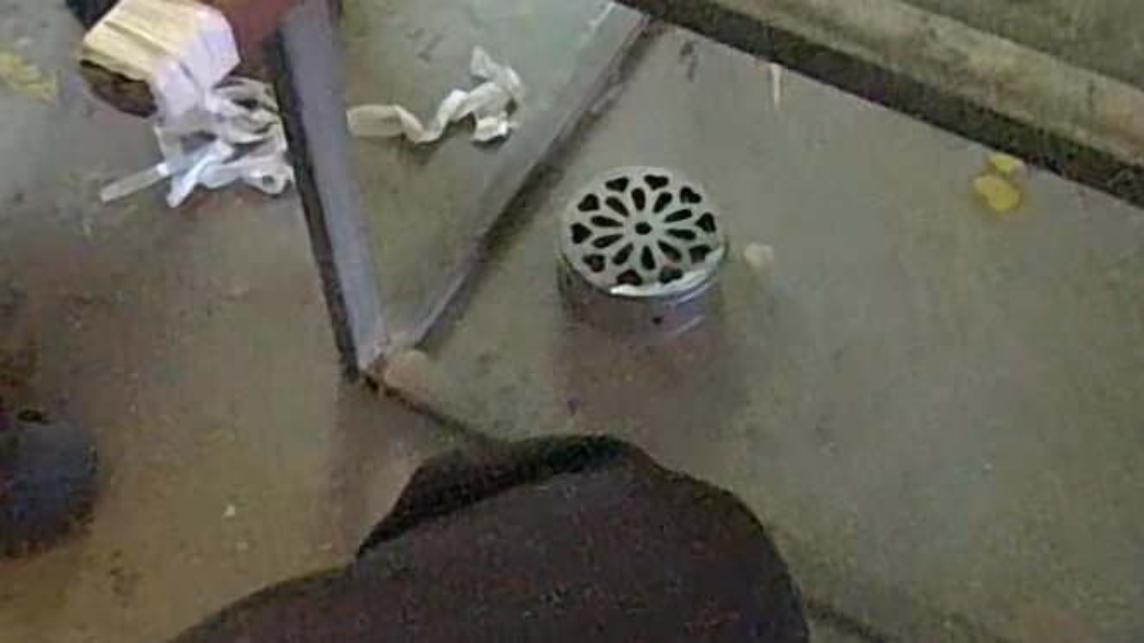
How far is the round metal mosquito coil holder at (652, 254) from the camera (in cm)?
93.0
